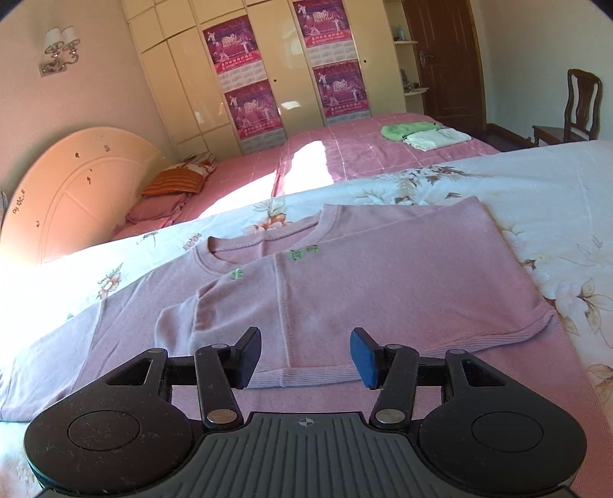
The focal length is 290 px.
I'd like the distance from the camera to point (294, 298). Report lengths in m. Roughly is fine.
~0.27 m
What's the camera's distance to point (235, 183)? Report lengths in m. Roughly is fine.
~1.48 m
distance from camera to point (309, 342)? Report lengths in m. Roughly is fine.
~0.23 m
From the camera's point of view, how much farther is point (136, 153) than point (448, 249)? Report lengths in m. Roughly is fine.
~1.33 m
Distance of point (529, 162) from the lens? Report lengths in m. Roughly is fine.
~0.34 m
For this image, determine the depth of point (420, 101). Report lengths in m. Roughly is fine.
~2.32 m
